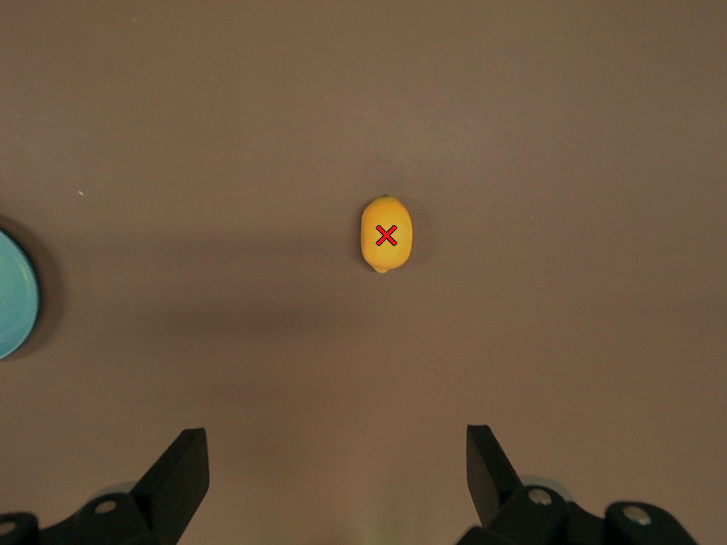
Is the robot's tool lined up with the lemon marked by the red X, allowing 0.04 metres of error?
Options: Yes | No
No
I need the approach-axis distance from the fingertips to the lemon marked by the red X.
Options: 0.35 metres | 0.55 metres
0.35 metres
